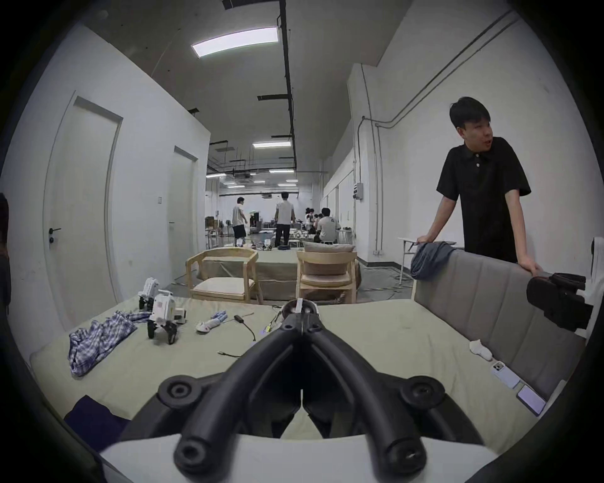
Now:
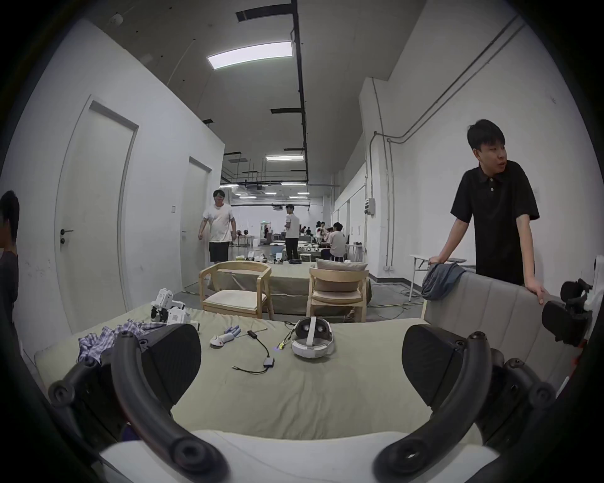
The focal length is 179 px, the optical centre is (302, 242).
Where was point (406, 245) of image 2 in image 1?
[396, 229]
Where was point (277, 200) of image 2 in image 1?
[266, 188]
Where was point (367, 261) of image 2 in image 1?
[357, 245]
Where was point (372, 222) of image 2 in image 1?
[361, 207]
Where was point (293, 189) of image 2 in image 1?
[281, 176]
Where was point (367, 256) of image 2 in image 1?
[357, 241]
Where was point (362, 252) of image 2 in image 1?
[352, 237]
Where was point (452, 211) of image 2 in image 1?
[438, 189]
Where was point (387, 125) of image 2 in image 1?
[376, 110]
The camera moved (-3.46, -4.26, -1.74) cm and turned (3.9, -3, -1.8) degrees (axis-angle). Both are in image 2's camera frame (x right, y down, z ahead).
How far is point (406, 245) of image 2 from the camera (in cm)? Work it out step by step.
Match in image 1: (396, 229)
Lens distortion: too large to triangulate
Depth ≈ 348.6 cm
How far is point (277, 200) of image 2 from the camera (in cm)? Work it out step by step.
Match in image 1: (266, 188)
Lens distortion: small
Corrected for the turn = (266, 188) rotated by (-3.9, 3, 1.8) degrees = (278, 201)
Disparity in x = 278 - 277 = 1 px, too small to triangulate
Depth ≈ 778.1 cm
